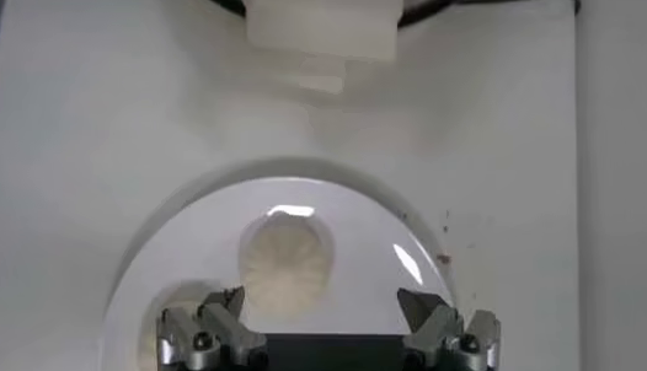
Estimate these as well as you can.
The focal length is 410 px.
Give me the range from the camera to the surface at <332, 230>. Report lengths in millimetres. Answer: The camera is 381 mm from the surface at <332, 230>.
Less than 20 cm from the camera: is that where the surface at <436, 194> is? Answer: Nope
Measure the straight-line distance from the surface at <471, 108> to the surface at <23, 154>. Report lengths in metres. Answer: I'd say 0.435 m.
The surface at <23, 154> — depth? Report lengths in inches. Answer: It's 13.9 in away.
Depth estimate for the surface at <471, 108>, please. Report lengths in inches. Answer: I'd estimate 17.2 in.
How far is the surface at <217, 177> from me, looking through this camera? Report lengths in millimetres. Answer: The surface at <217, 177> sits about 379 mm away.
